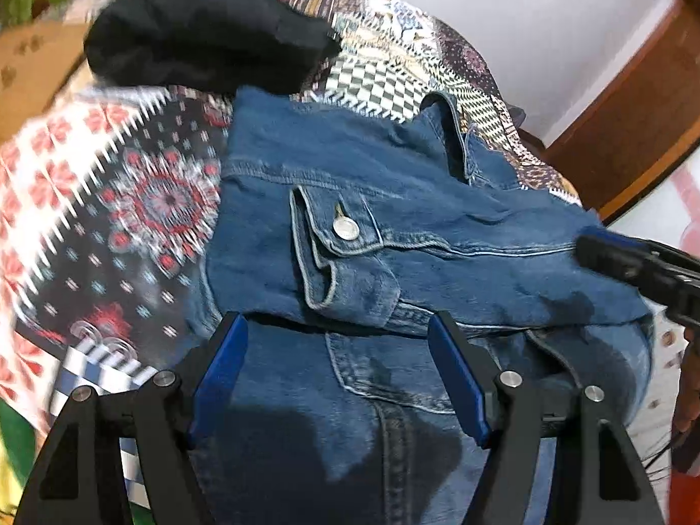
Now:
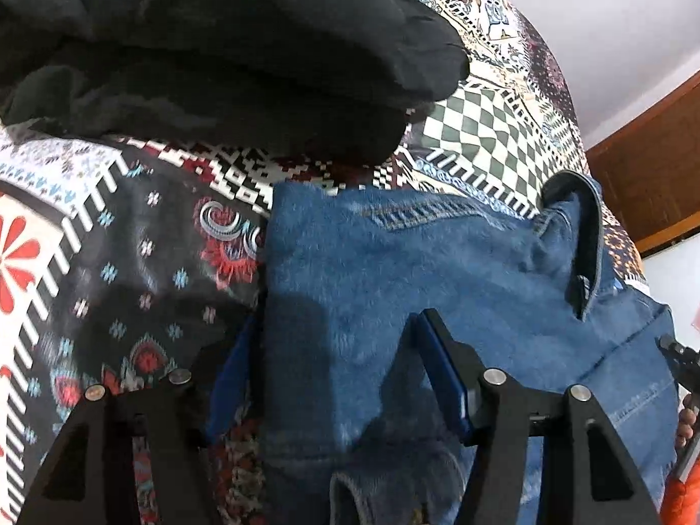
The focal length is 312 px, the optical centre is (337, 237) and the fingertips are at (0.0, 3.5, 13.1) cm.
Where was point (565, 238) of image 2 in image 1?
[427, 127]
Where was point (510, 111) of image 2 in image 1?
[392, 73]
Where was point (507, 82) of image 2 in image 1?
[397, 59]
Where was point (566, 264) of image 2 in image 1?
[437, 145]
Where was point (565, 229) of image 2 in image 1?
[425, 121]
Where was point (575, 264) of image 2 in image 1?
[447, 148]
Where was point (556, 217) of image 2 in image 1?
[419, 117]
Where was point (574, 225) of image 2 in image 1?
[436, 120]
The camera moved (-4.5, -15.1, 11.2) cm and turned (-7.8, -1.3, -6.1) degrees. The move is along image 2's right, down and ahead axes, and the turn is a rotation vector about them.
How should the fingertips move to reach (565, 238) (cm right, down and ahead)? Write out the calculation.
Match in image 1: (427, 127)
Lens distortion: too large to triangulate
Estimated depth ~ 18.0 cm
Right of the camera ~ 16.4 cm
Down from the camera ~ 0.1 cm
Offset = (right, down, depth) - fingertips = (16.4, 0.1, 18.0) - (0.0, 3.5, 13.1) = (16.4, -3.4, 4.9) cm
Between the fingers? no
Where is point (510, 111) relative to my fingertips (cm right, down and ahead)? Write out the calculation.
Match in image 1: (392, 73)
Lens distortion: too large to triangulate
Estimated depth ~ 22.5 cm
Right of the camera ~ 15.2 cm
Down from the camera ~ -11.0 cm
Offset = (right, down, depth) - fingertips = (15.2, -11.0, 22.5) - (0.0, 3.5, 13.1) = (15.2, -14.5, 9.4) cm
Between the fingers? no
